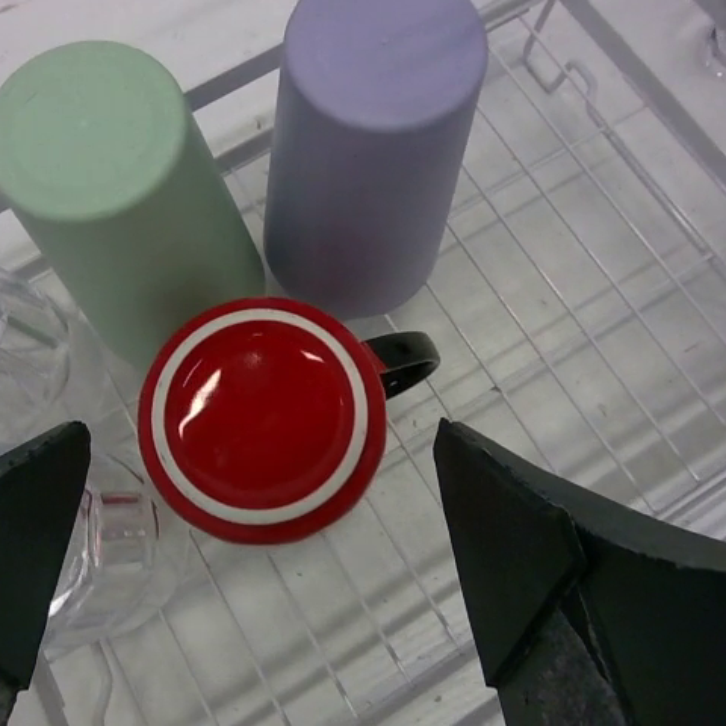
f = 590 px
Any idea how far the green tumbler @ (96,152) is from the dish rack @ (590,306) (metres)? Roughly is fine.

0.28 metres.

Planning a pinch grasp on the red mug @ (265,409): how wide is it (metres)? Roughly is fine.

0.08 metres.

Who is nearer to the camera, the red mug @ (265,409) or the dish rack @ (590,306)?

The red mug.

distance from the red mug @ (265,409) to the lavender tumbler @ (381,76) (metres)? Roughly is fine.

0.10 metres.

